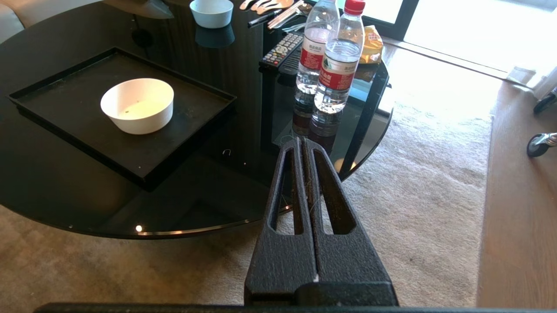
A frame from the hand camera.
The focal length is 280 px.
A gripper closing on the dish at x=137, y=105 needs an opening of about 11.6 centimeters.
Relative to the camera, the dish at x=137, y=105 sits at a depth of 52.6 centimeters.
